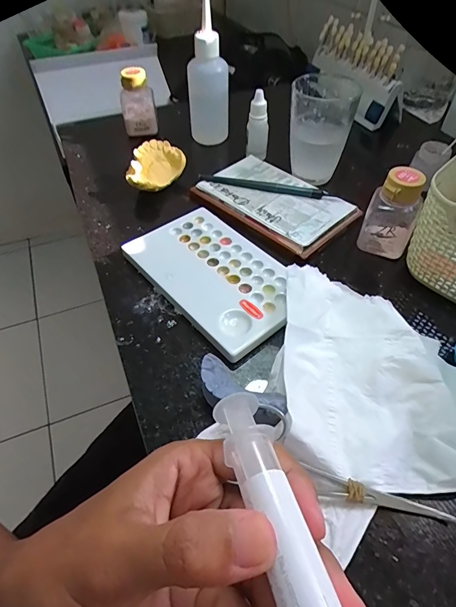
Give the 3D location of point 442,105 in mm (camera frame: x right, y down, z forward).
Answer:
(319, -296, 557)

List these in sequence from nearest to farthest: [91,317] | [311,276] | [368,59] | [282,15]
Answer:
1. [311,276]
2. [368,59]
3. [282,15]
4. [91,317]

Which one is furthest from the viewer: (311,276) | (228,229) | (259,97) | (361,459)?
(259,97)

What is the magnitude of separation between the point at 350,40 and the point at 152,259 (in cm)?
44.0

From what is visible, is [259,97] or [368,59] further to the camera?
[368,59]

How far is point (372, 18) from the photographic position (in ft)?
1.82

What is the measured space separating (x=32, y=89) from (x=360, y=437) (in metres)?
0.80

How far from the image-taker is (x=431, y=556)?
0.20 m

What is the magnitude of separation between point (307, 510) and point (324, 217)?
11.05 inches

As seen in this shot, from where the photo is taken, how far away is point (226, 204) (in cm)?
37.6

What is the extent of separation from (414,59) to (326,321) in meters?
0.46

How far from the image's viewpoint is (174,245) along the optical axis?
0.34 metres

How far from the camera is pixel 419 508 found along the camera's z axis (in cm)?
20.7

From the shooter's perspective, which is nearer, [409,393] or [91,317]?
[409,393]

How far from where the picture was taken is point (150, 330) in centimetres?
29.0

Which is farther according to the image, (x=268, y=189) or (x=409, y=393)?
(x=268, y=189)

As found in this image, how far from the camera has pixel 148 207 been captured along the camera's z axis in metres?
0.41

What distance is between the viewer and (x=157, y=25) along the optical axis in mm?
955

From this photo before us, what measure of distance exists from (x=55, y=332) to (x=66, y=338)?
6.2cm

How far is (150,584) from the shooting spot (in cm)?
11.3

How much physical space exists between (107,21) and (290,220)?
907 millimetres

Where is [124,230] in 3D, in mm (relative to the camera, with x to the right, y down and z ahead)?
(-102, -72, 370)

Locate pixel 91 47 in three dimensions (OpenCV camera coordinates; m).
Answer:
(-0.303, -0.568, 0.827)
